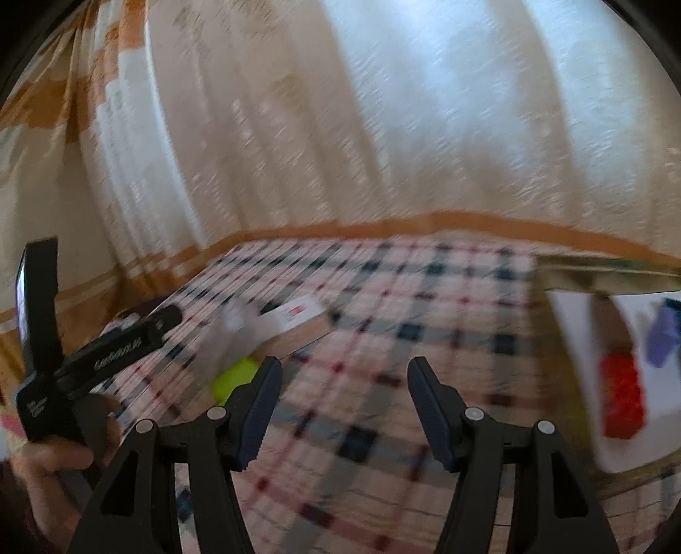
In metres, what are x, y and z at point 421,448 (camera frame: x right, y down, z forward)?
(0.048, 0.095, 0.135)

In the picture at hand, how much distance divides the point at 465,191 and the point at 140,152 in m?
0.75

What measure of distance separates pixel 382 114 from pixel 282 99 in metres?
0.17

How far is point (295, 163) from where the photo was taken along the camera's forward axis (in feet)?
1.27

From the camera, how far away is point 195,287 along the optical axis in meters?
0.42

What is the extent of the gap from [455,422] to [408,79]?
36.2 centimetres

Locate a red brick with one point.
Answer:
(621, 396)

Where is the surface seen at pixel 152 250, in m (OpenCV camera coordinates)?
(-0.679, -0.154, 0.738)

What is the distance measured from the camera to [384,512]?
106 mm

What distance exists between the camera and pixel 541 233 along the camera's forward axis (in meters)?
0.27

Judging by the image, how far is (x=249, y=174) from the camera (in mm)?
429

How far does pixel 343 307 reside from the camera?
0.28 metres

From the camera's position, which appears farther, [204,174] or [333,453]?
[204,174]

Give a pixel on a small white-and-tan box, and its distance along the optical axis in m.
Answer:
(298, 324), 0.227 m

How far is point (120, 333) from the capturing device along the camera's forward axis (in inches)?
4.64

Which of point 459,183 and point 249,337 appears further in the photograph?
point 459,183

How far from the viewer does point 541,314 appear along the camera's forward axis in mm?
157

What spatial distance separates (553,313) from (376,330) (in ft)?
0.49

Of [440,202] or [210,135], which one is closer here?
[440,202]
